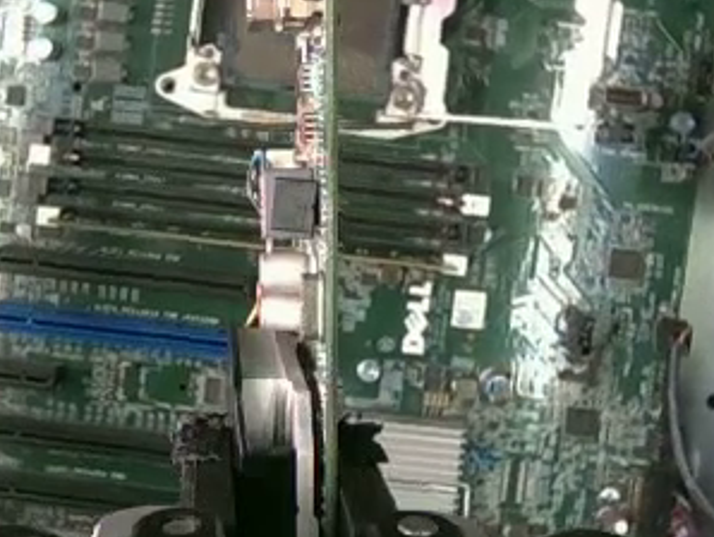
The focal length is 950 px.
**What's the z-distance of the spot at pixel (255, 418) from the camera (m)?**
0.142

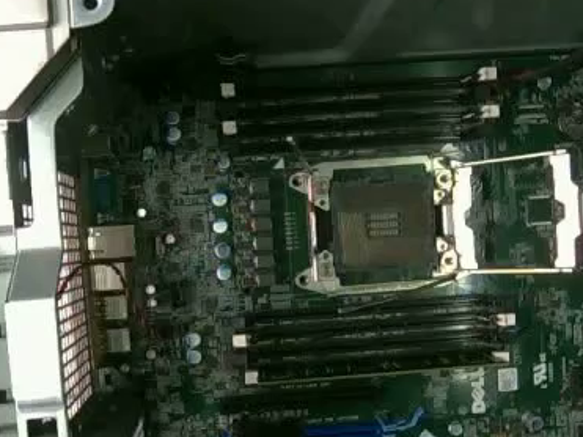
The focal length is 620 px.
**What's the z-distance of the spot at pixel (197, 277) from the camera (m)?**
0.348

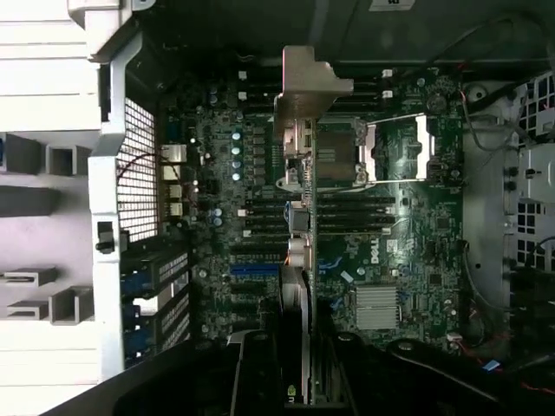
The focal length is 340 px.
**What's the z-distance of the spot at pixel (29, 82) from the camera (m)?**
0.373

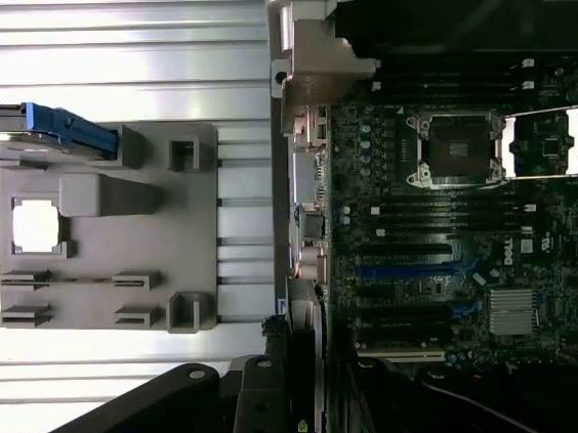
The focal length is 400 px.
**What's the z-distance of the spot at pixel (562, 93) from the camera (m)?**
0.390

